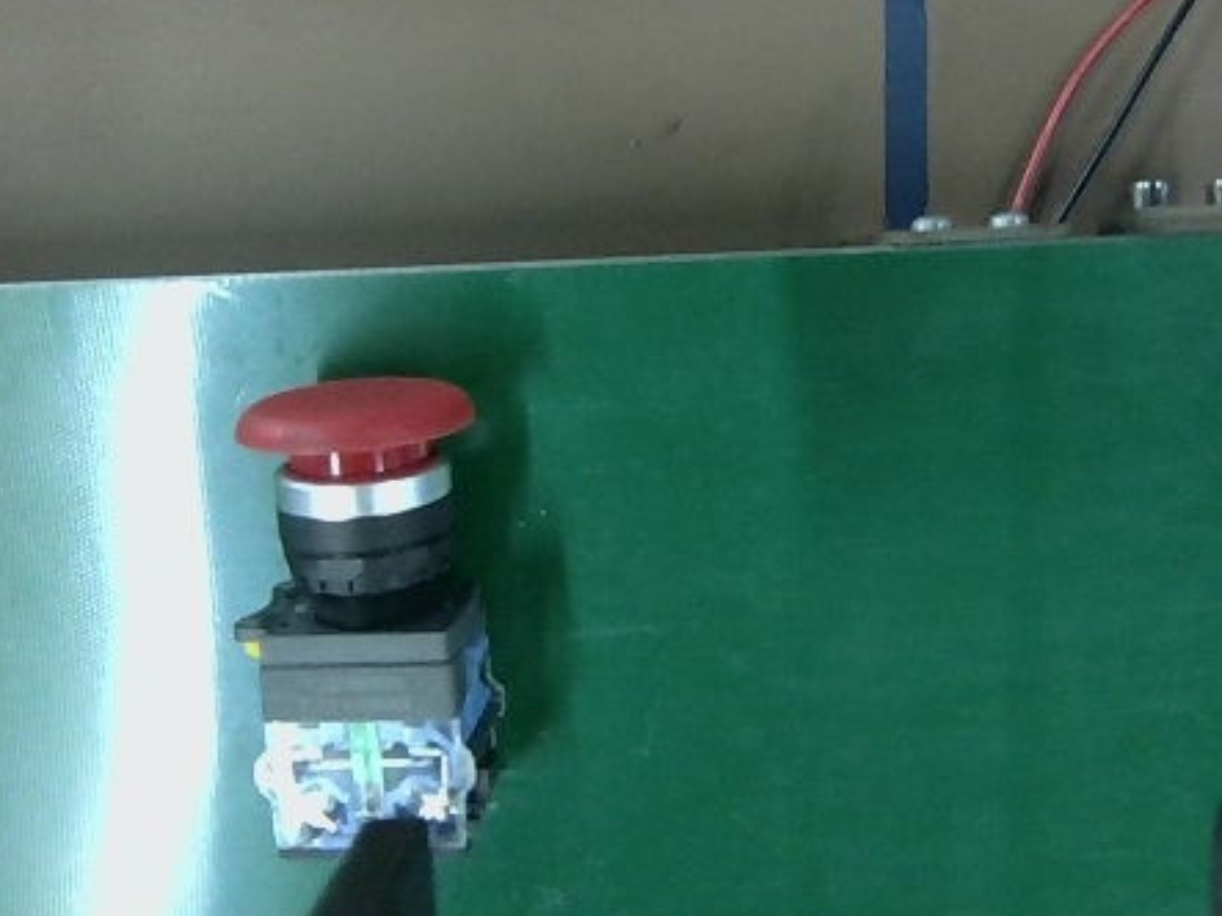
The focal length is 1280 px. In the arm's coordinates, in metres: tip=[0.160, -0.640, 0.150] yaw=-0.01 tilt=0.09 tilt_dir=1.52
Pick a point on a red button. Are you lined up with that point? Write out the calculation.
Red button: pixel (348, 426)
Spot straight below the gripper: (783, 675)
Gap right in the image ≈ -0.075 m
Gap up in the image ≈ 0.050 m
Image right, in the arm's axes = (cos(yaw), sin(yaw)) = (cos(-0.01), sin(-0.01)) = (1.000, -0.010)
Image up, in the arm's axes = (-sin(yaw), cos(yaw)) = (0.010, 1.000)
Move = gap right × image right + gap up × image up = -0.075 × (1.000, -0.010) + 0.050 × (0.010, 1.000) = (-0.074, 0.051) m
Goal = tip + move = (0.160, -0.640) + (-0.074, 0.051) = (0.086, -0.589) m
Distance to move = √((-0.074)² + 0.051²) = 0.090 m
Lined up (within 0.02 m)? 0.090 ≥ 0.02, so no
